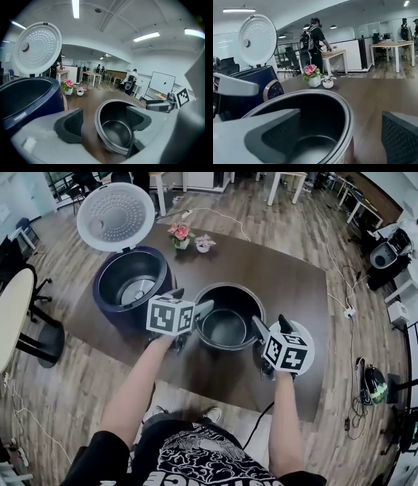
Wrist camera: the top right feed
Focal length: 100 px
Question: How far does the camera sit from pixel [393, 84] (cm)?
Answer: Roughly 42.7 cm from the viewpoint.

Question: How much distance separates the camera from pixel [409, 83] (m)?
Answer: Approximately 0.378 m.

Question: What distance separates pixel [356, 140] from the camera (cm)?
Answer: Pixel [356, 140] sits about 25.6 cm away.

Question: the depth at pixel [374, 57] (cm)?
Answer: The camera is 333.8 cm from pixel [374, 57].

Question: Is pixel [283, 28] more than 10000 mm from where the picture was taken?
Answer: nope

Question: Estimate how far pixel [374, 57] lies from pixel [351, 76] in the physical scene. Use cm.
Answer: It's about 158.3 cm.

